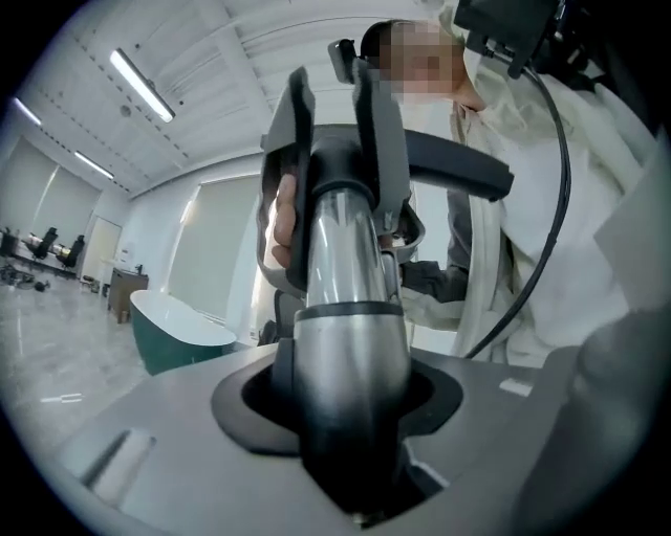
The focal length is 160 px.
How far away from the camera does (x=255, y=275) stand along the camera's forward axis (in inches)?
63.12

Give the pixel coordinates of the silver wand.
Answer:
(338,242)

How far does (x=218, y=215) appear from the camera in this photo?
6.433ft

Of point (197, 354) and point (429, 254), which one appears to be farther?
point (429, 254)

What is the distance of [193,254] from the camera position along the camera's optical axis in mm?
1842

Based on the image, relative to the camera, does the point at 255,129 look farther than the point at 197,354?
Yes

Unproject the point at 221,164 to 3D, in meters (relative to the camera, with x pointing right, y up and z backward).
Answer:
(-1.925, 1.718, -2.082)

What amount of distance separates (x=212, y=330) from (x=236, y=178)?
7.315 feet

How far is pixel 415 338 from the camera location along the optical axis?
53.57 inches

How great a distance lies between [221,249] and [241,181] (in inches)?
43.80

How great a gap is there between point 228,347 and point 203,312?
36.27 inches

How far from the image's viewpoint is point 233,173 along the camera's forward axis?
1.999 metres

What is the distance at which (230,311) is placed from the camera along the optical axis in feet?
4.674

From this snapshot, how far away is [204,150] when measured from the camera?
1.818m

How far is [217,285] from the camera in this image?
1711 millimetres

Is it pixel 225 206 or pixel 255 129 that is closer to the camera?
pixel 255 129

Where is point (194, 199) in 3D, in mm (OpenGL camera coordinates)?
(-2444, 1156, -2098)

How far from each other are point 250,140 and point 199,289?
7.259 feet
